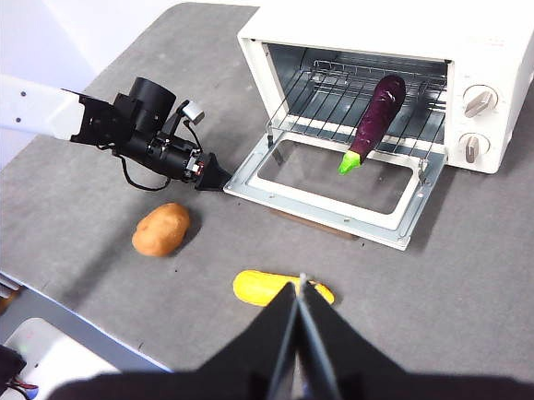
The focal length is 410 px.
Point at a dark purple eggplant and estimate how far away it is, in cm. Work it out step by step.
Location: (377, 116)
Opposite edges: (355, 167), (398, 76)
Span in the image = √((398 − 355)² + (167 − 76)²) = 101 px
Actual span ≈ 14.2 cm
Distance = focal length × actual span ÷ span in the image = 410 × 14.2 ÷ 101 = 57.6 cm
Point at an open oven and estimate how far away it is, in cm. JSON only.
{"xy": [495, 39], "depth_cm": 44.3}
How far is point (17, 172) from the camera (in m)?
0.84
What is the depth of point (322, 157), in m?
0.69
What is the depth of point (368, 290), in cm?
53.5
